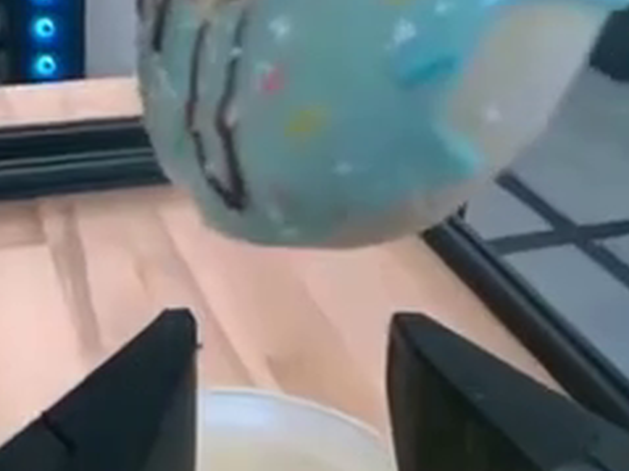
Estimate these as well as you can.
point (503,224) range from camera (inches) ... 96.1
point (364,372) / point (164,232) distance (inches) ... 6.7
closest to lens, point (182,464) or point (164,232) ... point (182,464)
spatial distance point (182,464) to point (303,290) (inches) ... 16.9
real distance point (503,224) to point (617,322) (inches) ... 17.4
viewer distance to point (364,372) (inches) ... 18.2
